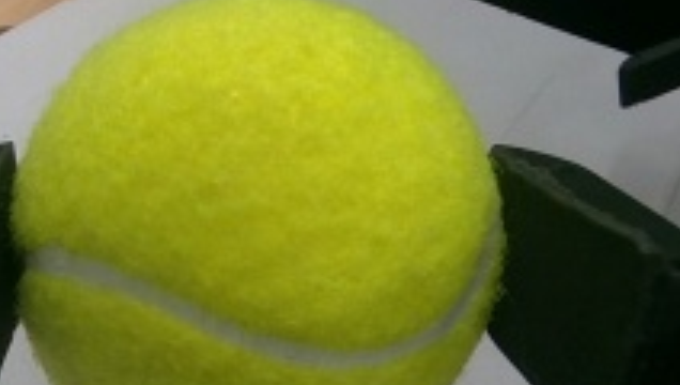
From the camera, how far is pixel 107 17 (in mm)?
472

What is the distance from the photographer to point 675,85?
1.202ft

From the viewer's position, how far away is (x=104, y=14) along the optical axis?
47.4cm

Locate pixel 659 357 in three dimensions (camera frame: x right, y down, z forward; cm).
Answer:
(3.4, 1.8, 8.1)

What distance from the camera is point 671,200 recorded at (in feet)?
1.404

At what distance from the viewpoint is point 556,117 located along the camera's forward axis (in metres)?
0.471

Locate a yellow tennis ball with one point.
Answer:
(255, 235)

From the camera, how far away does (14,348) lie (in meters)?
0.271

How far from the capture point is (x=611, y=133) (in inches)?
18.33

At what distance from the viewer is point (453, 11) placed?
54.9cm
